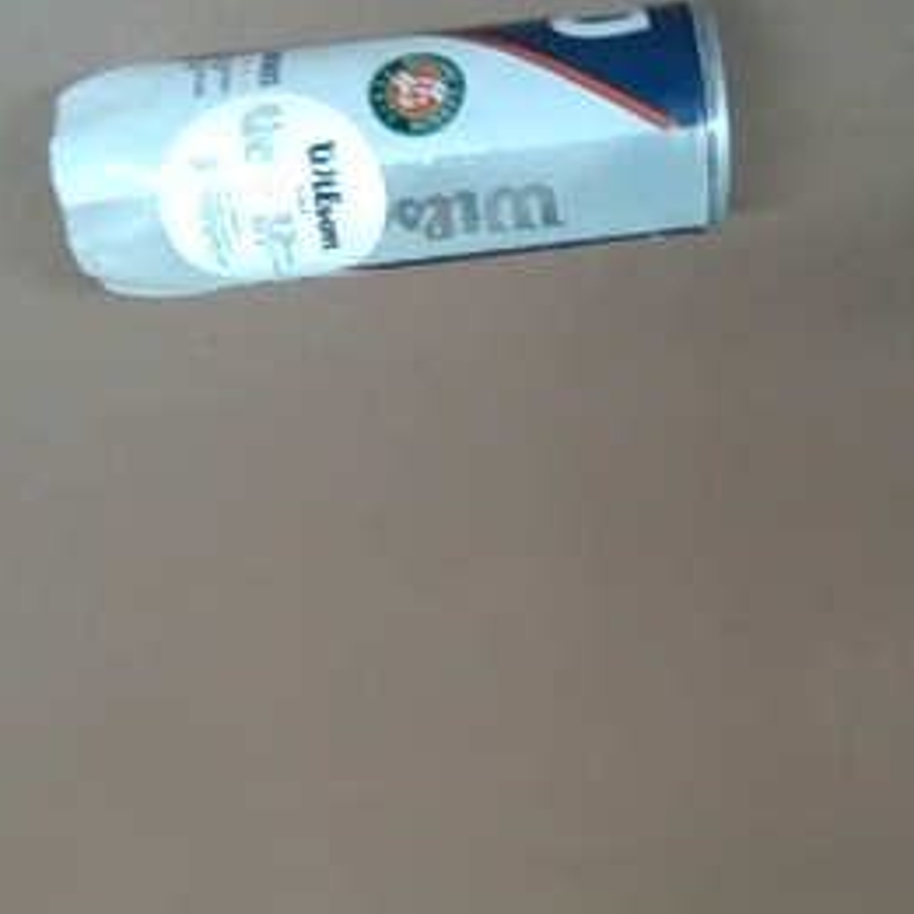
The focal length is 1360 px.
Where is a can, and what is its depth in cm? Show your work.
Position in the image: (572, 127)
Edge pixels: (56, 192), (727, 108)
Apparent size = √((727 − 56)² + (192 − 108)²) = 676 px
Actual size ≈ 21.0 cm
Depth = focal length × actual size / apparent size = 1360 × 21.0 / 676 = 42.2 cm
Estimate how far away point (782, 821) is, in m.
0.632
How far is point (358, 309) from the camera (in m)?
0.514
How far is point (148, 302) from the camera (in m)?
0.510
